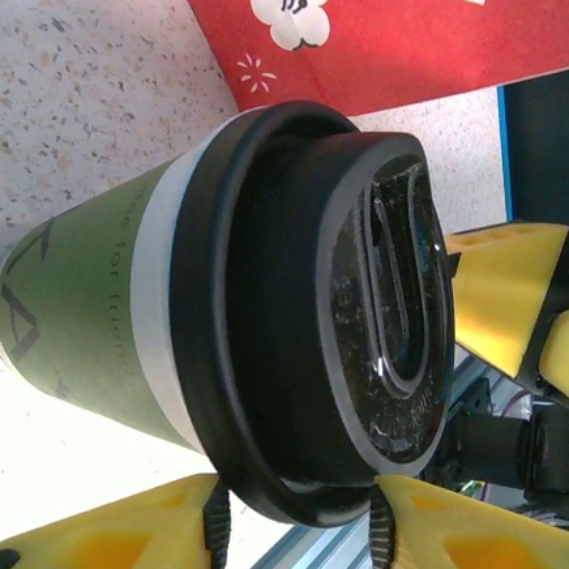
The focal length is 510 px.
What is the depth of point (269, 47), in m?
0.22
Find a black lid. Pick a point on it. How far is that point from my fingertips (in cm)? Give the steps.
Where the fingertips would meet: pixel (297, 499), depth ≈ 9.3 cm
Black lid: pixel (312, 320), depth ≈ 7.6 cm
Ahead = object depth - fingertip depth = 7.6 - 9.3 = -1.7 cm
Right of the fingertips ≈ 0.2 cm
Down from the fingertips ≈ -3.3 cm
Total distance = √(ahead² + right² + down²) = √((-1.7)² + 0.2² + (-3.3)²) = 3.7 cm
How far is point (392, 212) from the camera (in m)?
0.11
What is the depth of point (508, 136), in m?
0.68
